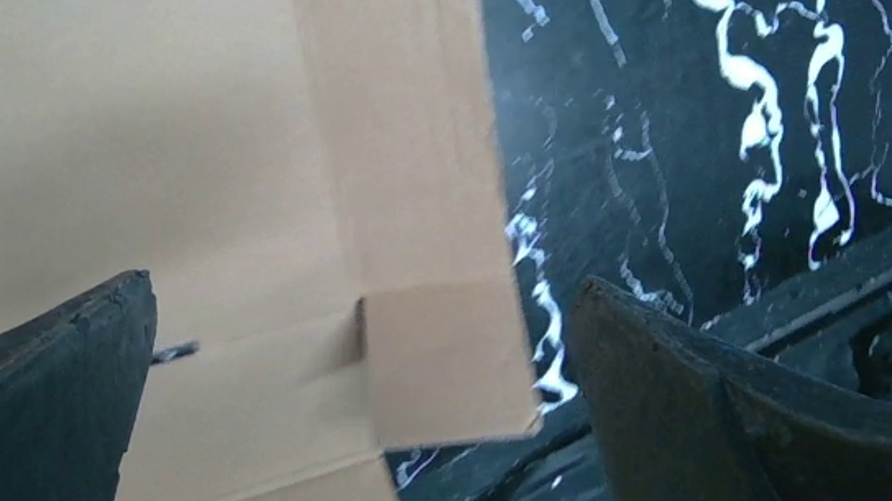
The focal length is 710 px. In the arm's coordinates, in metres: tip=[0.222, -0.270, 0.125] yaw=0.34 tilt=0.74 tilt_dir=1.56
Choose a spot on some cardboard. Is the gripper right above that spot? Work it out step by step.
Cardboard: at (63, 18)
Where the gripper would land: (272, 201)
Error right in the image ≈ -0.064 m
Error up in the image ≈ 0.062 m
Image right, in the arm's axes = (cos(yaw), sin(yaw)) = (cos(0.34), sin(0.34)) = (0.943, 0.333)
Image up, in the arm's axes = (-sin(yaw), cos(yaw)) = (-0.333, 0.943)
Move = error right · image right + error up · image up = -0.064 · (0.943, 0.333) + 0.062 · (-0.333, 0.943) = (-0.081, 0.037) m
Target = tip + move = (0.222, -0.270) + (-0.081, 0.037) = (0.141, -0.233) m
Length of the move = √((-0.081)² + 0.037²) = 0.089 m
Lined up (within 0.02 m)? 0.089 ≥ 0.02, so no
